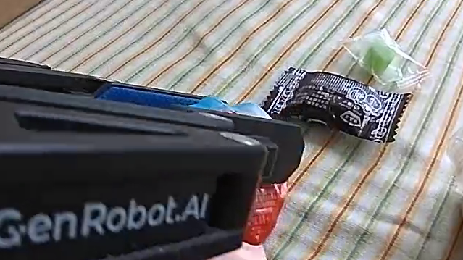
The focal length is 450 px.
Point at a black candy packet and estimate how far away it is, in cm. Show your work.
Position in the image: (349, 106)
Endpoints: (272, 87), (400, 119)
Span in the image = sqrt((400 - 272)**2 + (119 - 87)**2) = 132 px
Physical span ~ 5.0 cm
Depth = focal length * physical span / span in the image = 450 * 5.0 / 132 = 17.0 cm
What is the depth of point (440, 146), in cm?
15.5
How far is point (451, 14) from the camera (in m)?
0.211
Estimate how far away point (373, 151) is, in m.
0.154
